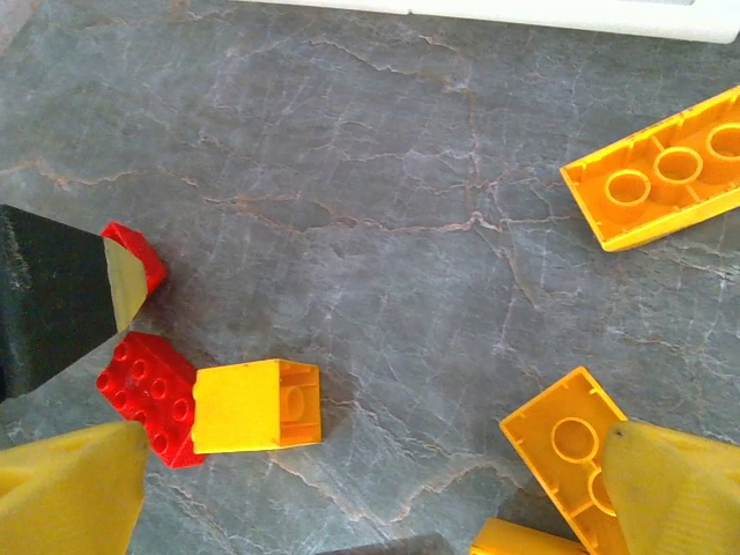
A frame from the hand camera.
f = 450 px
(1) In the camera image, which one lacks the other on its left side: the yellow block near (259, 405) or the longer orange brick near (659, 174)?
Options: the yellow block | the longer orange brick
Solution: the yellow block
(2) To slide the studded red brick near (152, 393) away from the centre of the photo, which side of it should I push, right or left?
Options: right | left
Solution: right
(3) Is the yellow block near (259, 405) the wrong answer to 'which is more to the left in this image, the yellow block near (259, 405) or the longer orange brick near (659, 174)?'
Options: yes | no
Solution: no
